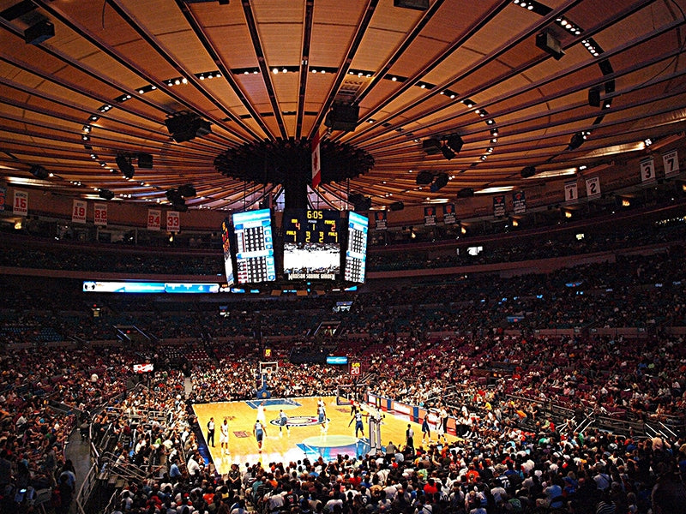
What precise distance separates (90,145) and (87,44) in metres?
6.80

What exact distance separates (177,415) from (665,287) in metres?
30.1

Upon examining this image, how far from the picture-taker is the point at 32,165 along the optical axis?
66.2ft

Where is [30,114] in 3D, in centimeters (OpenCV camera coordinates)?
(-945, -432, 1516)

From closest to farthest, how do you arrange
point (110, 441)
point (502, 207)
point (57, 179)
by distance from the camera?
point (110, 441) < point (57, 179) < point (502, 207)

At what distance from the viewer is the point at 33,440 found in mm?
16109

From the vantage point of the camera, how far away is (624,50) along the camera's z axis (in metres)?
11.8

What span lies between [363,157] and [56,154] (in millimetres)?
11269

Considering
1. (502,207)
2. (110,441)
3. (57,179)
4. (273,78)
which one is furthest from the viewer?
(502,207)

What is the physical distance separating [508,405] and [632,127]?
13.6 m

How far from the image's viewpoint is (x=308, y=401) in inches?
1439

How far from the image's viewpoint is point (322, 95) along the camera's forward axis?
14.6m

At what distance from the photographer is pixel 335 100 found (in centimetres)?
1416

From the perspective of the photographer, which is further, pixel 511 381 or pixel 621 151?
pixel 511 381

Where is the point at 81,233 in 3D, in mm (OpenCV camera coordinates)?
(-24130, -2172, 46156)

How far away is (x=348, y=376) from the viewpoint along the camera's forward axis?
133ft

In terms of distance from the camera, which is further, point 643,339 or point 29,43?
point 643,339

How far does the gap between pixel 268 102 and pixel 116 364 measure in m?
29.6

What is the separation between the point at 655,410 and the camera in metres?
20.8

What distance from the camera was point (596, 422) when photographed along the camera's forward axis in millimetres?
20891

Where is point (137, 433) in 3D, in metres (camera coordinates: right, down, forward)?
(-7.95, 6.86, 19.41)

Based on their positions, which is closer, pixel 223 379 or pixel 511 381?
pixel 511 381

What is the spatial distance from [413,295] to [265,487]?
39800 mm
